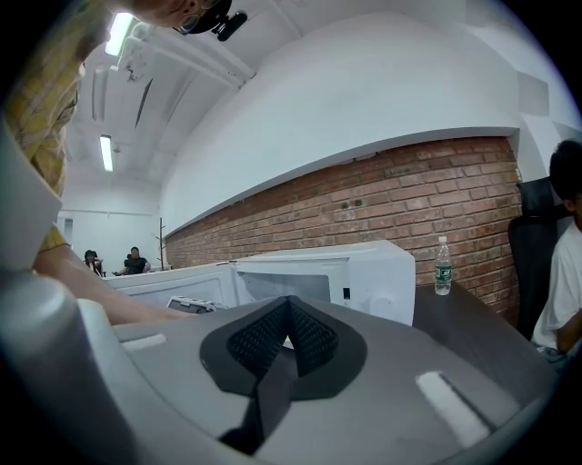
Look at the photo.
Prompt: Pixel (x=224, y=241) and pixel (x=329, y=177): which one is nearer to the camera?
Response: pixel (x=329, y=177)

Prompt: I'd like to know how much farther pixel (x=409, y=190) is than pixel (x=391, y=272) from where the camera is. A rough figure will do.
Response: 35 cm

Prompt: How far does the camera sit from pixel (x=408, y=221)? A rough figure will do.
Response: 52 cm

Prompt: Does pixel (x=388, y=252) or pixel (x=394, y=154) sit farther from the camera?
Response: pixel (x=394, y=154)

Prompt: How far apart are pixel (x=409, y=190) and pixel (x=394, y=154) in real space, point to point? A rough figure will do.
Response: 19 cm

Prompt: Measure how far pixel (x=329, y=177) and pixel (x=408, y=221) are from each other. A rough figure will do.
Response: 46 cm

